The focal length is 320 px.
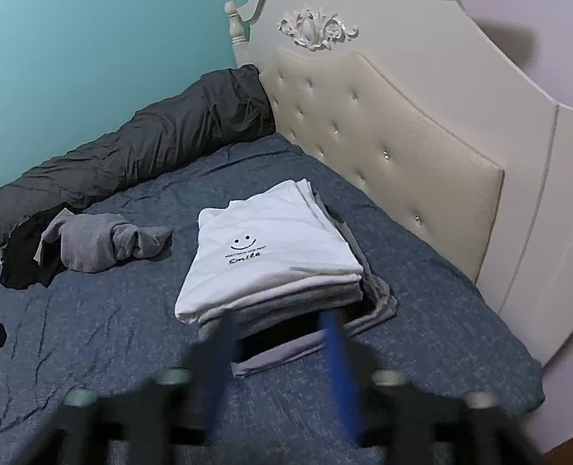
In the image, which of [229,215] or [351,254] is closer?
[351,254]

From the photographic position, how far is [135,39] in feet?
3.409

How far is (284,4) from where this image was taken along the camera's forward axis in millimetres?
683

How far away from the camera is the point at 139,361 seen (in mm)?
510

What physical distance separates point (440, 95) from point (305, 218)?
0.962 feet

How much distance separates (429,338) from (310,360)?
18.1 cm

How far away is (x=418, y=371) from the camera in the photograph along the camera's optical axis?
1.235 feet

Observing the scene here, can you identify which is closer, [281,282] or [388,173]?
[281,282]

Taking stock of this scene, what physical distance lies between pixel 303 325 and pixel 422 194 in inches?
12.29

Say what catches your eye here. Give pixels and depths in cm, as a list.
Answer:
- black garment [26,252]: 77.8 cm
- white T-shirt [268,258]: 42.3 cm

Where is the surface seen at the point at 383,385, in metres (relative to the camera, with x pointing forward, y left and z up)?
(0.085, -0.030, -0.047)

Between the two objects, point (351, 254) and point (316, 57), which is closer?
point (351, 254)

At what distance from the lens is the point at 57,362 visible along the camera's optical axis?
1.681 feet

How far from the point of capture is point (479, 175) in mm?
387

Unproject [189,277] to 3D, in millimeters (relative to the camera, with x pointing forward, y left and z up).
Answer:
(463, 149, -69)

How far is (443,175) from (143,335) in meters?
0.626

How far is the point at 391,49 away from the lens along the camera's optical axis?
1.452 ft

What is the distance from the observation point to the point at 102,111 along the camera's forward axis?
1.145 m
